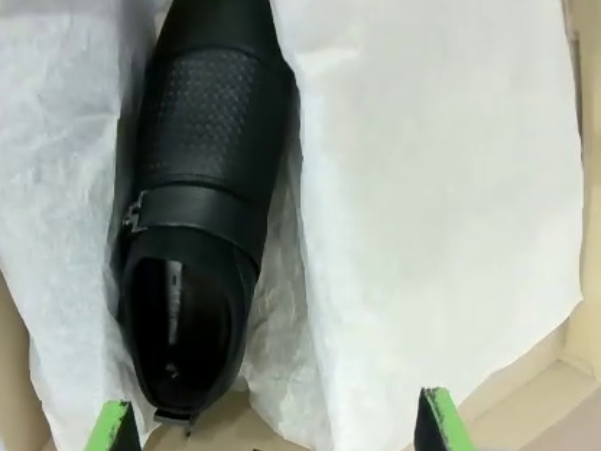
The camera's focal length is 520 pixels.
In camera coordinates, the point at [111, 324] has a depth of 25.3cm.
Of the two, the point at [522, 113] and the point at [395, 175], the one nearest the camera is the point at [395, 175].
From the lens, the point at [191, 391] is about 26.5cm away.
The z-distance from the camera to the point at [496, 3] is 22.1cm.
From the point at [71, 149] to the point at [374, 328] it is 16.9cm.
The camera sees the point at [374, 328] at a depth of 23.8cm.
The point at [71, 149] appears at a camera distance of 23.6cm.
